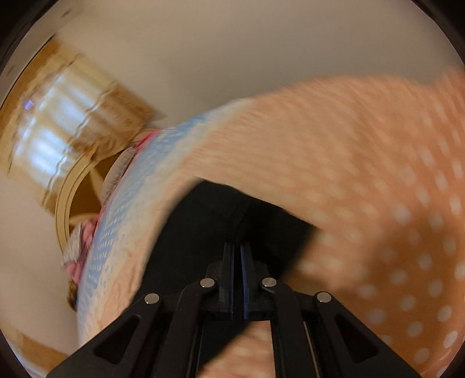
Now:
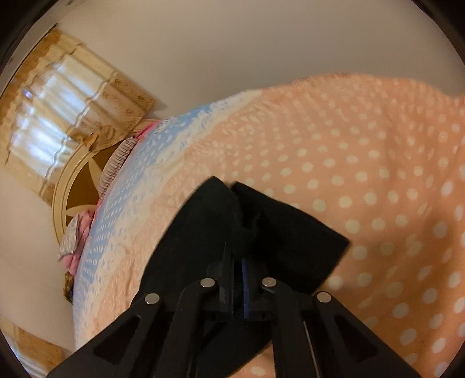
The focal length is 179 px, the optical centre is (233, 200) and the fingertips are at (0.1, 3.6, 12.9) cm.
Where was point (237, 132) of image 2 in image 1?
[229, 140]
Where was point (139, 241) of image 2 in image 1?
[141, 244]
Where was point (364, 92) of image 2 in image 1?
[343, 96]
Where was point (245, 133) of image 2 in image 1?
[235, 141]
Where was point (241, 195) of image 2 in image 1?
[232, 197]
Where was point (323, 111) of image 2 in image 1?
[304, 118]
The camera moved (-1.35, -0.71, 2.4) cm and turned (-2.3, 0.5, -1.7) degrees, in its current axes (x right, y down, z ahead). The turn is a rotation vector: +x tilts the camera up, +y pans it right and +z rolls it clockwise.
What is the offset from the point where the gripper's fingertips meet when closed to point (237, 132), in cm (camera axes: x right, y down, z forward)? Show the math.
Match in image 1: (229, 140)
Lens distortion: small
Without the rotation = (229, 140) rotated by (2.3, -0.5, 1.7) degrees = (229, 132)
Parallax in x = 229 − 237 = -8 px, too small to triangulate
Estimated depth ≈ 26.2 cm
Right of the camera ≈ 0.6 cm
Down from the camera ≈ -10.5 cm
Offset = (right, down, depth) − fingertips = (0.6, -10.5, 26.2) − (0.1, 3.6, 12.9) = (0.5, -14.1, 13.3) cm
Between the fingers? no
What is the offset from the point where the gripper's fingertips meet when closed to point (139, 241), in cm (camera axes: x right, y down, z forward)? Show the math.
Match in image 1: (141, 244)
Lens distortion: too large to triangulate
Estimated depth ≈ 31.0 cm
Right of the camera ≈ -18.7 cm
Down from the camera ≈ 8.1 cm
Offset = (right, down, depth) − fingertips = (-18.7, 8.1, 31.0) − (0.1, 3.6, 12.9) = (-18.8, 4.5, 18.1) cm
Between the fingers? no
